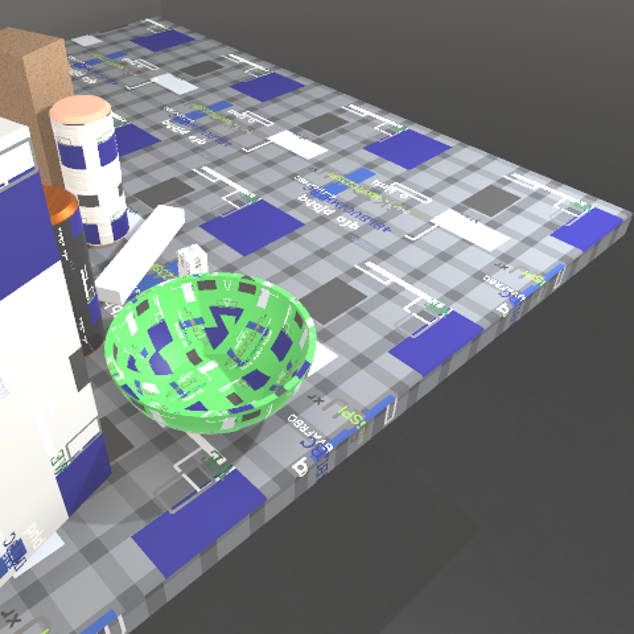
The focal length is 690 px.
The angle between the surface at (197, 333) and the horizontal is 48 deg.
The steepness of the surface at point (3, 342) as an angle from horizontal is 90 deg.
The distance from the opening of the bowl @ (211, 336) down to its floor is 5.4cm.
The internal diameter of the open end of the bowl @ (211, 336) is 14.1cm.
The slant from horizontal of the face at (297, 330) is 71 deg.
